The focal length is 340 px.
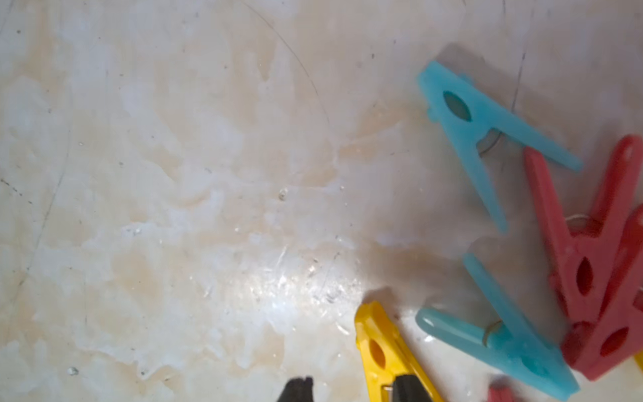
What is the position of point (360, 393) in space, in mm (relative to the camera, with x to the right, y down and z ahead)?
(18, 78, 143)

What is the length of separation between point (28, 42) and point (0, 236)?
96 millimetres

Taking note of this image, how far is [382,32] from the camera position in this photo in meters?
0.118

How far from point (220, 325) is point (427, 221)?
105 millimetres

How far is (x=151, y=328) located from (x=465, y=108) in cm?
17.0

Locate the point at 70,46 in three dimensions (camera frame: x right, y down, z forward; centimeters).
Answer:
(-10.8, -6.2, 15.8)

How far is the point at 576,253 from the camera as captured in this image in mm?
100

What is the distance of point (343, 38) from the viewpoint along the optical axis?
4.81 inches

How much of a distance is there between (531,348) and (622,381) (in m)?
0.040

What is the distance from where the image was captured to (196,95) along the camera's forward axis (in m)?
0.143

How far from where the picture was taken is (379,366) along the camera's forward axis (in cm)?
12.8

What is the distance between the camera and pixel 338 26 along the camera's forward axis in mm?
122

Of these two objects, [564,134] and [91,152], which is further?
[91,152]

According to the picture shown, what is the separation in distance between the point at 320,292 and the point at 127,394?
127 millimetres

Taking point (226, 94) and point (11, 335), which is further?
point (11, 335)

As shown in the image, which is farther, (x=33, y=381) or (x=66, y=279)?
(x=33, y=381)

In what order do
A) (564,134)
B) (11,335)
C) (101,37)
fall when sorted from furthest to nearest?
(11,335) → (101,37) → (564,134)

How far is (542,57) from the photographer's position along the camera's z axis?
10.4 cm

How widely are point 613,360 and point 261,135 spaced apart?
0.473 feet

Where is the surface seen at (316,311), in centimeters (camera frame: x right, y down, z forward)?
(-0.1, 4.4, 14.3)

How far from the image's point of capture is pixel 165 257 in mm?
162

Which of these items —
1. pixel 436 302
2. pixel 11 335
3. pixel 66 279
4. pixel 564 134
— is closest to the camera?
pixel 564 134

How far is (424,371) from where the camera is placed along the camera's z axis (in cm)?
13.4
